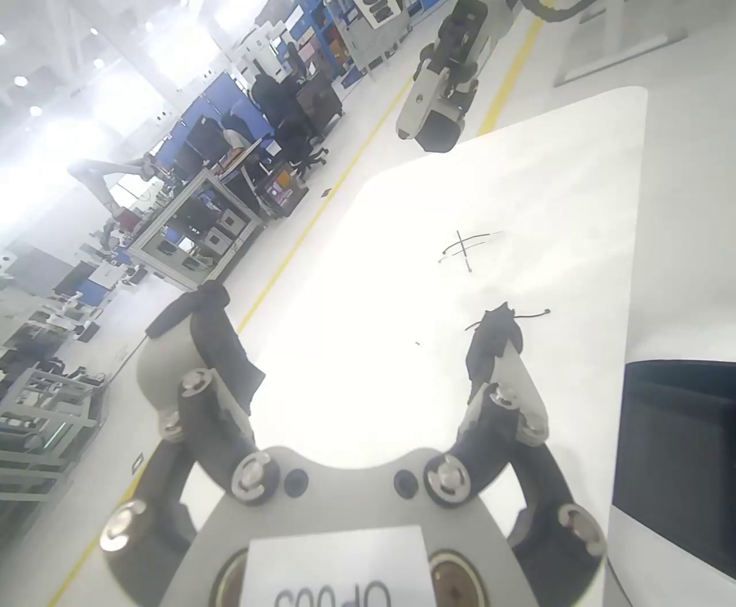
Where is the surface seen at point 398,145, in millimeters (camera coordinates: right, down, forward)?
(422, -1476, 2420)

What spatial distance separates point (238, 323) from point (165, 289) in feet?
10.21

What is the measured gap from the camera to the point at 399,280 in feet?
1.56

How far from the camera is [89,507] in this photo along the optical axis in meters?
2.10

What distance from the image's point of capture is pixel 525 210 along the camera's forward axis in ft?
1.32

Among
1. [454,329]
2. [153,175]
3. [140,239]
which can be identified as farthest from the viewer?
[153,175]

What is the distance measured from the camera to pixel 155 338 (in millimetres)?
81

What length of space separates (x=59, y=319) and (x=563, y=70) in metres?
8.40

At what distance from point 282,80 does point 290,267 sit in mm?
3267

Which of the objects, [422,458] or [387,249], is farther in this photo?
[387,249]

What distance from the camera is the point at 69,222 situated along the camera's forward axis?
15.337ft

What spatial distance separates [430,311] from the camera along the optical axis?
40.1 centimetres

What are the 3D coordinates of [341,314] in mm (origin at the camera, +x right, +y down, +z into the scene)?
(-25, 25, 522)

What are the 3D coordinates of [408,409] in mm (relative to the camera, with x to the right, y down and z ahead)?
(72, 142, 337)

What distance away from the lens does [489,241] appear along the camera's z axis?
0.41 meters

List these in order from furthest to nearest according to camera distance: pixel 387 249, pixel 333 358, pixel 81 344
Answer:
1. pixel 81 344
2. pixel 387 249
3. pixel 333 358

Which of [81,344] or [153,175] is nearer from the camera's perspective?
[153,175]

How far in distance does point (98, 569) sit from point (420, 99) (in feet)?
9.47

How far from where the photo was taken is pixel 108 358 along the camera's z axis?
13.762 ft

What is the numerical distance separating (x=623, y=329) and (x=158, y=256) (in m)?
3.45

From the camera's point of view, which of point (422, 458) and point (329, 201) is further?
point (329, 201)

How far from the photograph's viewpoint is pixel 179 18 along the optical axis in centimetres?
441.5

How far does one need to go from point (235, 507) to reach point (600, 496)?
29.3cm
